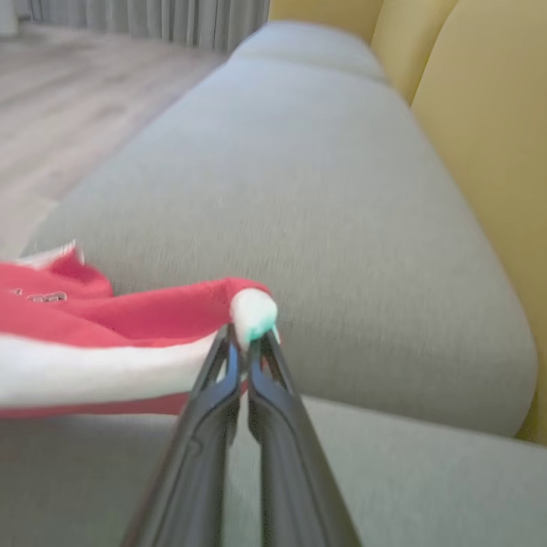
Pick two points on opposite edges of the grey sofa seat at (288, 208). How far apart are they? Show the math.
Physical size ≈ 56.7 cm
Edges: (141, 134), (528, 330)
Size in pixels = √((528 - 141)² + (330 - 134)²) = 434 px
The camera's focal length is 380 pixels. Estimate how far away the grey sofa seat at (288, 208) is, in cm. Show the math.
Depth = focal length · physical size / size in pixels = 380 · 56.7 / 434 = 49.6 cm
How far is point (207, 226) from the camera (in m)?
0.39
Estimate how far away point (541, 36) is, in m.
0.53
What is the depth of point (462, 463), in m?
0.23
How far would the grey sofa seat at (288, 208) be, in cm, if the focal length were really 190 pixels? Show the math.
Depth = focal length · physical size / size in pixels = 190 · 56.7 / 434 = 24.8 cm
